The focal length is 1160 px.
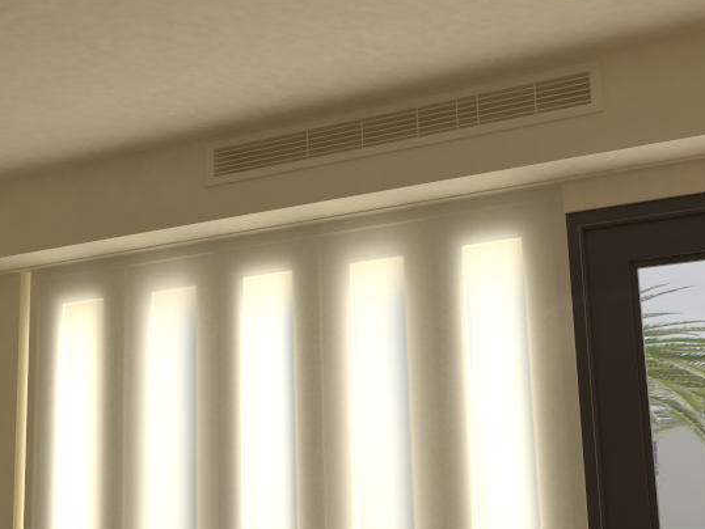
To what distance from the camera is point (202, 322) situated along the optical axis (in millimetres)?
5529

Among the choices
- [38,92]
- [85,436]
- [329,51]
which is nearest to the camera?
[329,51]

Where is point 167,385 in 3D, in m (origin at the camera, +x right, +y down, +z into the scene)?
(-0.89, 0.58, 5.55)

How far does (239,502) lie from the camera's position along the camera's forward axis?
17.2 feet

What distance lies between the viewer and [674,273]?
464 centimetres

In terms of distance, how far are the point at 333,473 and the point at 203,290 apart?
1124 millimetres

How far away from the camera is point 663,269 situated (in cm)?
466

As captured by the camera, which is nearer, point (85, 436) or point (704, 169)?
point (704, 169)

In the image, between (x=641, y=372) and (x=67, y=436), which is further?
(x=67, y=436)

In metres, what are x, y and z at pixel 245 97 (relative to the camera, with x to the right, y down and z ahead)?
(-0.45, -0.70, 4.88)

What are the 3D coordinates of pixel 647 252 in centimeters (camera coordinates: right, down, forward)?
(117, -5, 467)

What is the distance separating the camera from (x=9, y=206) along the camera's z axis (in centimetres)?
586

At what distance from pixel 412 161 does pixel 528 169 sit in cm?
49

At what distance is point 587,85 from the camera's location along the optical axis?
472cm

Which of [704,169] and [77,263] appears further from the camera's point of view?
[77,263]

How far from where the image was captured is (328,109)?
5056 millimetres

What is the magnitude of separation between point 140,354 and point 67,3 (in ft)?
7.10

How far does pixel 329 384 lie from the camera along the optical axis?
5.16m

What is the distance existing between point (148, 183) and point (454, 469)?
196 cm

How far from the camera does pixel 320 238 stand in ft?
17.4

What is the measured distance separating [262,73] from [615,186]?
1489 millimetres

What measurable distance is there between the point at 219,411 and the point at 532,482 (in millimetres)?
1535

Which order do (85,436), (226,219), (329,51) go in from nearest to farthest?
(329,51) → (226,219) → (85,436)
